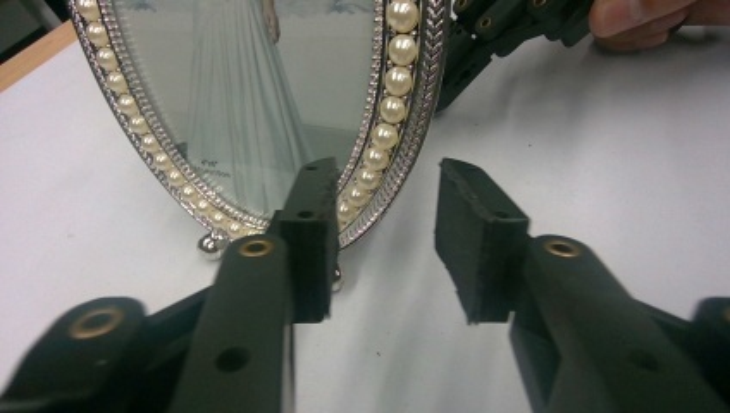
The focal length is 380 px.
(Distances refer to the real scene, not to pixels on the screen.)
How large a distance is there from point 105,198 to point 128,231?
32 mm

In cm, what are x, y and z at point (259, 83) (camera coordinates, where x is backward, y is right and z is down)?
(-12.9, -3.7, -4.3)

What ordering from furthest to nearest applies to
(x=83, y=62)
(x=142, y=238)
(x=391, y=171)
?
(x=83, y=62)
(x=142, y=238)
(x=391, y=171)

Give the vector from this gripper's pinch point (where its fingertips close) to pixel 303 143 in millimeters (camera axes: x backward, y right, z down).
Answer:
(-19, -25, -17)

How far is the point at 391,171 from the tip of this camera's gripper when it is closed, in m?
0.008

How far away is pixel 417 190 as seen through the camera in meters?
0.175

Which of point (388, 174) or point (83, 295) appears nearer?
point (388, 174)

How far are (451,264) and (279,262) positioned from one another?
4.6cm

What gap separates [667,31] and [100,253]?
30.5cm

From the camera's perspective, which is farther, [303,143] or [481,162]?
[481,162]

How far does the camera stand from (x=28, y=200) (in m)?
0.205

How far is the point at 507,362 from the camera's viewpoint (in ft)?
0.414

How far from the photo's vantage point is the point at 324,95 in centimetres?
11.7

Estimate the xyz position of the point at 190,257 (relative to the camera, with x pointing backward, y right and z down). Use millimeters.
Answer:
(-169, -79, 23)

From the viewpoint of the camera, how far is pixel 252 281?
0.221 ft

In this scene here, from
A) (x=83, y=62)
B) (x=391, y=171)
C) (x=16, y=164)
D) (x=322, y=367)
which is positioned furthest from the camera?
(x=83, y=62)

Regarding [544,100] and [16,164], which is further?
[16,164]

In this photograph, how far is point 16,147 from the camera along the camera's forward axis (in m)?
0.236

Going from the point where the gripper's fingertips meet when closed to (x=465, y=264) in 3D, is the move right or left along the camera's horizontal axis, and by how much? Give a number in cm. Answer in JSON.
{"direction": "right", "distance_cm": 1.9}

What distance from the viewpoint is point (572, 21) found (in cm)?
14.8

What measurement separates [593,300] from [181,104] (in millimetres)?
143

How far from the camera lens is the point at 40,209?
7.89 inches

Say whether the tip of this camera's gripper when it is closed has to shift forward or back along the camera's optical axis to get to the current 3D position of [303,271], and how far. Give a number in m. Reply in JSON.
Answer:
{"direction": "back", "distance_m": 0.025}

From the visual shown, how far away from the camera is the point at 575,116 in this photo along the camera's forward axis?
0.622ft

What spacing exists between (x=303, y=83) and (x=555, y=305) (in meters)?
0.099

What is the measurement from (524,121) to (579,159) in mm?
34

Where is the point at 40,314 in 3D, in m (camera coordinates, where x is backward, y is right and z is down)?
(-0.161, -0.141, 0.047)
